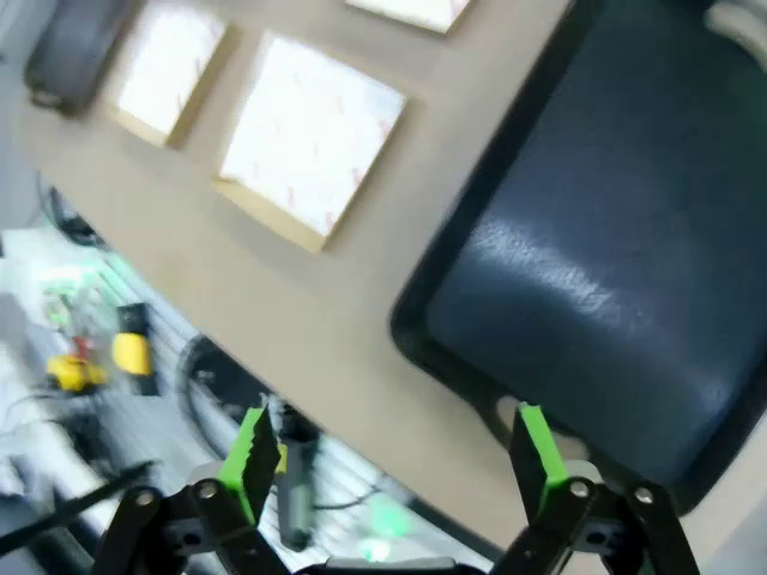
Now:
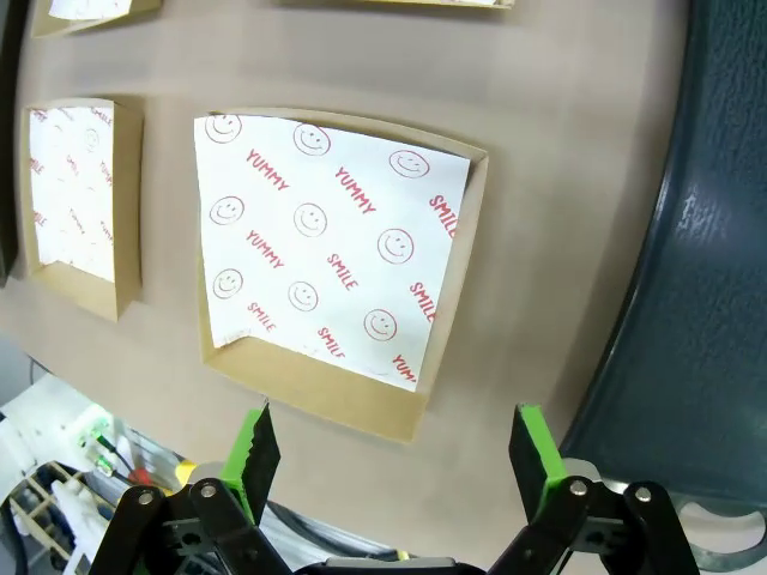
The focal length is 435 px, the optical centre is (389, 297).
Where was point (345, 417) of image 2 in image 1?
[279, 233]
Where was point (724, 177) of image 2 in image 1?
[549, 147]
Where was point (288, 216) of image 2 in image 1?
[297, 114]
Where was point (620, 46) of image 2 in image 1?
[504, 69]
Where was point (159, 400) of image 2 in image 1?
[152, 227]
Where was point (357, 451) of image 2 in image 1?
[275, 281]
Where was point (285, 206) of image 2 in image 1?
[298, 109]
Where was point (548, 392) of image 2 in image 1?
[409, 258]
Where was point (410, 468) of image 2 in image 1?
[305, 303]
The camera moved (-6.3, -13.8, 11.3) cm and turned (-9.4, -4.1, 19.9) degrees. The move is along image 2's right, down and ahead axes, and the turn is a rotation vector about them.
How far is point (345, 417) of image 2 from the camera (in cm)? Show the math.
Match in image 1: (279, 233)
Lens distortion: small
Without the rotation = (279, 233) rotated by (9.4, 4.1, -19.9) degrees = (281, 198)
Shift in y = 198 − 417 = -219 px
Pixels from centre = 198 − 297 = -99 px
Depth = (focal length × move down − pixels from centre × move ahead) ÷ shift = (435 × (-13.8) − (-99) × 11.3) ÷ (-219) = (-6003 − (-1118.7)) ÷ (-219) = -4884.3 ÷ (-219) = 22.3 cm
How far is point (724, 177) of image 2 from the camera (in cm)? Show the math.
Match in image 1: (549, 147)
Lens distortion: too large to triangulate
Depth by eye ≈ 14.5 cm
